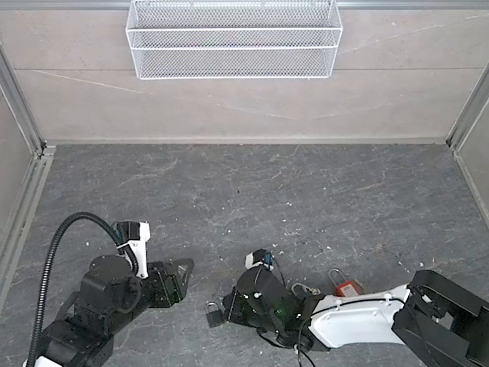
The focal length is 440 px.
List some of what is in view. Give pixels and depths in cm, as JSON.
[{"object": "white wire mesh basket", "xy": [170, 44], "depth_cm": 102.3}]
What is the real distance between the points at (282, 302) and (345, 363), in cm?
25.2
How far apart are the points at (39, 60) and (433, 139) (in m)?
1.09
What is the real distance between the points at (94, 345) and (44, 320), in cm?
7.0
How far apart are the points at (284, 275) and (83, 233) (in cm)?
48.6
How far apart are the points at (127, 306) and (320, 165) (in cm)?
72.2
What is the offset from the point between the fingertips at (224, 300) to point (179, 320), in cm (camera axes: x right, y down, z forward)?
-9.3, 3.9, -0.9
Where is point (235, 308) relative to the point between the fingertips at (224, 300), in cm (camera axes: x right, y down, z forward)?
2.1, -1.4, -10.3
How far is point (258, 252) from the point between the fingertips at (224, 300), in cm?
13.3
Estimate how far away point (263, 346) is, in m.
0.88
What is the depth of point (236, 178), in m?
1.15
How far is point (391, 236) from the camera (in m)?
1.04
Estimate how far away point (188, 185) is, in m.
1.13
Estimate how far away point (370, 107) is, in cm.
118.6
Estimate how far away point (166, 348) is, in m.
0.87
